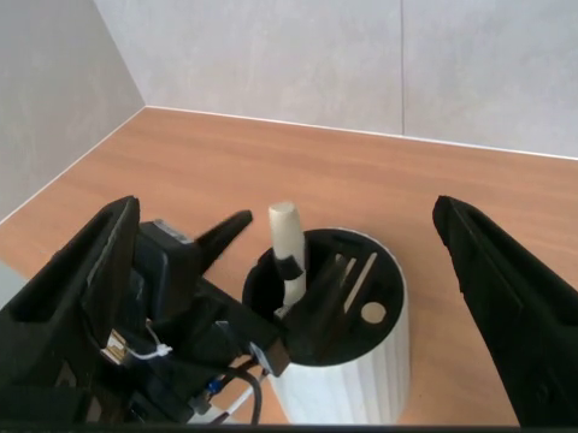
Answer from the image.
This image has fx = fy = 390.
| the holder at (346, 385) depth value | 0.310 m |
| depth at pixel (438, 155) | 0.731 m |
| pixel (429, 286) distance to camera | 0.542 m |
| pixel (399, 366) observed depth | 0.346 m |
